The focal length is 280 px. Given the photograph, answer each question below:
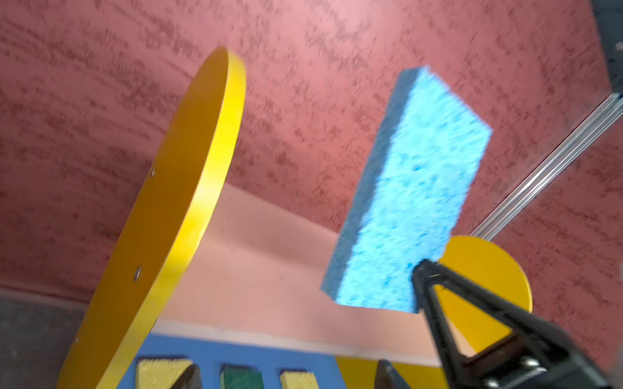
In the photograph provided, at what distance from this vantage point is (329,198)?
0.599 m

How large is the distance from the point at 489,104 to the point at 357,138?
0.286 meters

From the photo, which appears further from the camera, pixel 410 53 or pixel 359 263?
pixel 410 53

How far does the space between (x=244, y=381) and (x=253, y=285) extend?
0.297 metres

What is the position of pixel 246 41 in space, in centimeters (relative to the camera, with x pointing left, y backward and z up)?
(9.2, -40.6, 19.8)

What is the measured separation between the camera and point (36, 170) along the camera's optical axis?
393mm

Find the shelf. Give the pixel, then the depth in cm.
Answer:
[216,148], 14.3 cm

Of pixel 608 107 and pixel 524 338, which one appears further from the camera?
pixel 608 107

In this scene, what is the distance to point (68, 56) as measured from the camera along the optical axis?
34.8 cm

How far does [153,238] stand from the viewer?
6.91 inches

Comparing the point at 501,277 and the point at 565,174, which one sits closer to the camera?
the point at 501,277

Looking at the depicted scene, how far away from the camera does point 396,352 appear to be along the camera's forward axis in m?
0.299

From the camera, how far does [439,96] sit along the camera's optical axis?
0.160 m

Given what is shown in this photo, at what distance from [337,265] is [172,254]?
0.286 feet

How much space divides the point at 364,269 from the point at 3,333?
602 mm

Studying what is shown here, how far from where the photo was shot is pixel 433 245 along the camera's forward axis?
7.26 inches

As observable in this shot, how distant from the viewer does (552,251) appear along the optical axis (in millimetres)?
730

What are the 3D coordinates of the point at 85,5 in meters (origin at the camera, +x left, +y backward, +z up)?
(0.270, -0.333, 0.210)
